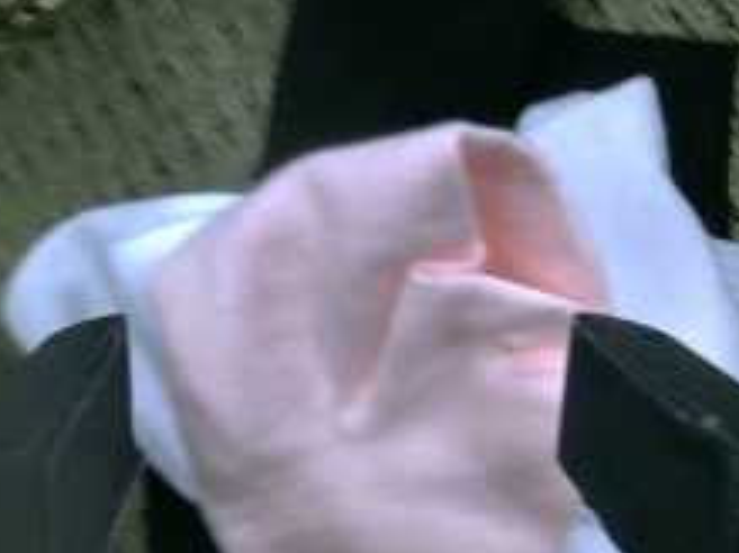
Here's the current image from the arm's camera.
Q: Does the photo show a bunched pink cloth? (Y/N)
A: Y
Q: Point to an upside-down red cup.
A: not found
